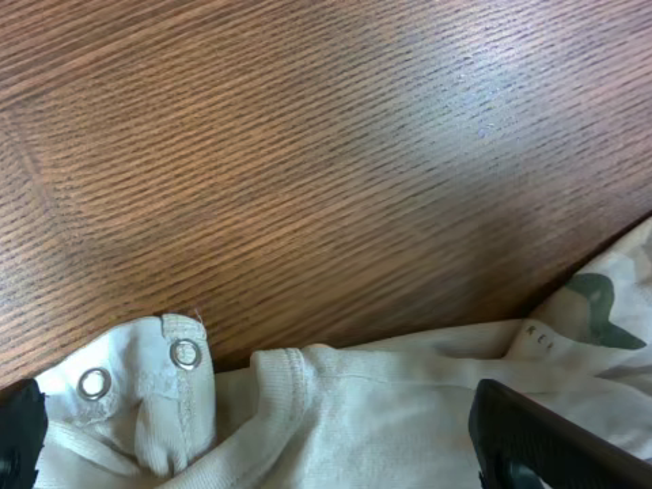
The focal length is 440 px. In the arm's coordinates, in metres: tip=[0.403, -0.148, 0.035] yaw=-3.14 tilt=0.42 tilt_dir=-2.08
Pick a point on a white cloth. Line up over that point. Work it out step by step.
White cloth: at (329, 419)
Going straight down, the gripper lands at: (228, 338)
Gap right in the image ≈ 0.029 m
Gap up in the image ≈ -0.021 m
Image right, in the arm's axes = (cos(yaw), sin(yaw)) = (cos(-3.14), sin(-3.14)) = (-1.000, -0.002)
Image up, in the arm's axes = (-sin(yaw), cos(yaw)) = (0.002, -1.000)
Move = gap right × image right + gap up × image up = 0.029 × (-1.000, -0.002) + (-0.021) × (0.002, -1.000) = (-0.029, 0.021) m
Goal = tip + move = (0.403, -0.148) + (-0.029, 0.021) = (0.374, -0.127) m
Length of the move = √((-0.029)² + 0.021²) = 0.036 m
Lined up before moving (within 0.02 m)? 0.036 ≥ 0.02, so no
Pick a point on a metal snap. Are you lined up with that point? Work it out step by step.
Metal snap: at (186, 359)
Going straight down, the gripper lands at: (228, 338)
Gap right in the image ≈ -0.013 m
Gap up in the image ≈ -0.003 m
Image right, in the arm's axes = (cos(yaw), sin(yaw)) = (cos(-3.14), sin(-3.14)) = (-1.000, -0.002)
Image up, in the arm's axes = (-sin(yaw), cos(yaw)) = (0.002, -1.000)
Move = gap right × image right + gap up × image up = -0.013 × (-1.000, -0.002) + (-0.003) × (0.002, -1.000) = (0.013, 0.003) m
Goal = tip + move = (0.403, -0.148) + (0.013, 0.003) = (0.416, -0.145) m
Length of the move = √(0.013² + 0.003²) = 0.013 m
Lined up (within 0.02 m)? 0.013 < 0.02, so yes
